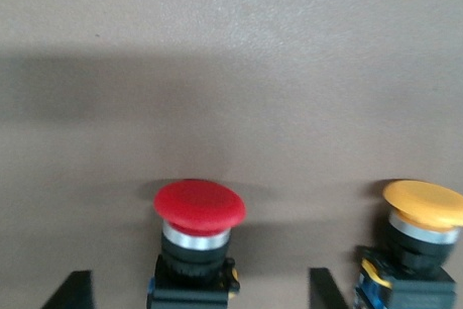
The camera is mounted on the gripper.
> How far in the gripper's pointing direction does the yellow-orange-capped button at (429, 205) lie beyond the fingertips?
0.7 centimetres forward.
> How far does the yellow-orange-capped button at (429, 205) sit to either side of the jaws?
9.9 centimetres to the right or so.
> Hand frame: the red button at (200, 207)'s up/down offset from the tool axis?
Around 3.2 centimetres up, I think.
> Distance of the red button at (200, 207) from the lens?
15.6 centimetres from the camera.
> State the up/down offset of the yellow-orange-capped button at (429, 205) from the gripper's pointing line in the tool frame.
About 2.9 centimetres up.
